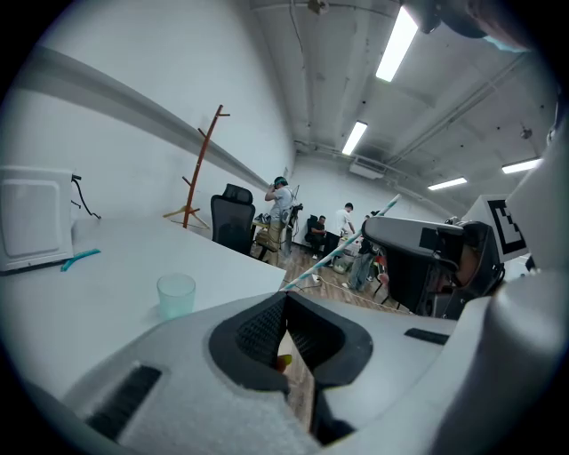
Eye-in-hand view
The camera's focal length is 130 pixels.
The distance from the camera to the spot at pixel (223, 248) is 685 millimetres.
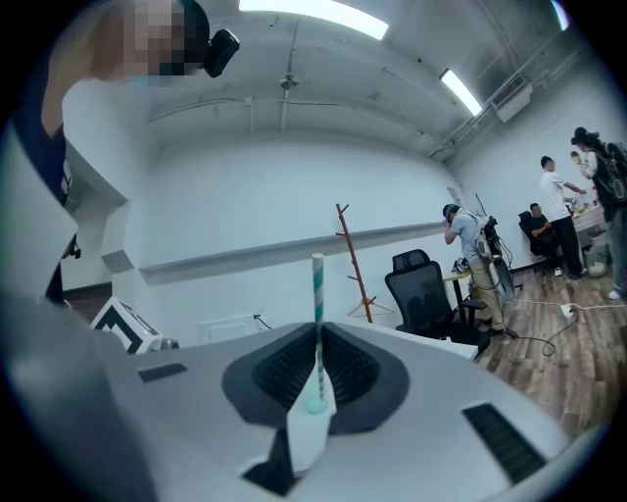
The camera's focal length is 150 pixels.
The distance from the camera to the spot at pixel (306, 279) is 1305 millimetres.
